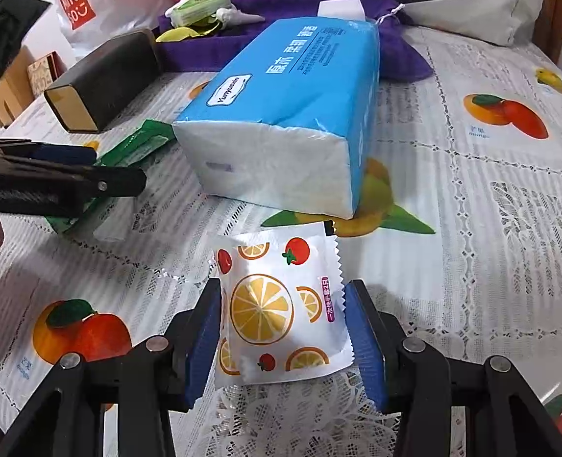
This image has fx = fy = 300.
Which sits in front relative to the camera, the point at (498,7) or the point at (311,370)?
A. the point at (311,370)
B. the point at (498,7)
A
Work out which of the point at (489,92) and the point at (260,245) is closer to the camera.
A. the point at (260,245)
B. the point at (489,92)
A
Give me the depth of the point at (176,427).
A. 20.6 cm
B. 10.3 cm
B
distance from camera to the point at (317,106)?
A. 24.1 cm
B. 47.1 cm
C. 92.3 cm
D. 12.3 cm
D
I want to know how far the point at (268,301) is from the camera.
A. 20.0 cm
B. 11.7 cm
B
